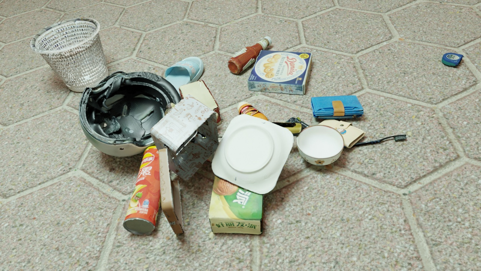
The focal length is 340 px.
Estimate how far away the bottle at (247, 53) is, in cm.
121.4
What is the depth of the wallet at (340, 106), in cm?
97.5
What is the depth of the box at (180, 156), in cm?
75.9
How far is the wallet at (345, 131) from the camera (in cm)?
91.5
